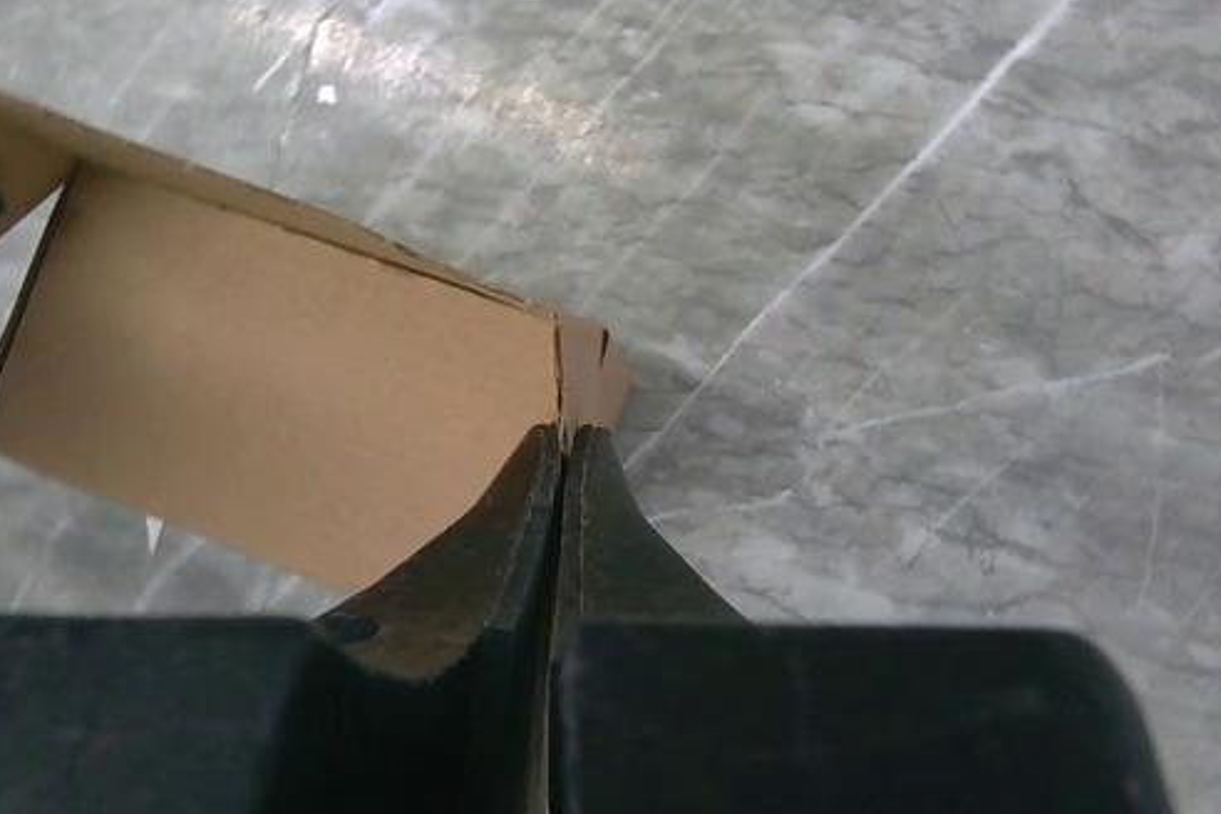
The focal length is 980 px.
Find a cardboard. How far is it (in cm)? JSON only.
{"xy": [232, 363], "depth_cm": 18.0}
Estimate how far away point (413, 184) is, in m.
0.286
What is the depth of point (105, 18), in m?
0.298
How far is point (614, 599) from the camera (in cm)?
8.2
